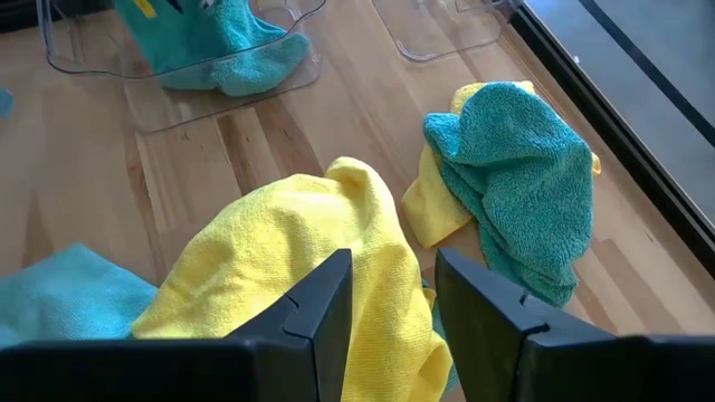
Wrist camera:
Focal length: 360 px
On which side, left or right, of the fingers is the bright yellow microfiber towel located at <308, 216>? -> Left
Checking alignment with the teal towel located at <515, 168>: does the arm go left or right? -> Right
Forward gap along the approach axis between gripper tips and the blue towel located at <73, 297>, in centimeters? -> 14.5 cm
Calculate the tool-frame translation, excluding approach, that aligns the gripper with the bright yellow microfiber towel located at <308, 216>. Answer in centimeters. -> 5.8 cm left / 6.1 cm down
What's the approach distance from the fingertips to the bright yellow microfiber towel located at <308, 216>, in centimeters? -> 18.1 cm
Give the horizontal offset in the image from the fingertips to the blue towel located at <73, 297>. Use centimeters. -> 24.5 cm left
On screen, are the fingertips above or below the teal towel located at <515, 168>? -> Below
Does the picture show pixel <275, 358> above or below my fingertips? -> Below
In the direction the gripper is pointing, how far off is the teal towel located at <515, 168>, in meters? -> 0.223 m
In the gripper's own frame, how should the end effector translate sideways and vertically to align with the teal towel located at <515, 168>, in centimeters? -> 12.6 cm right / 3.1 cm down
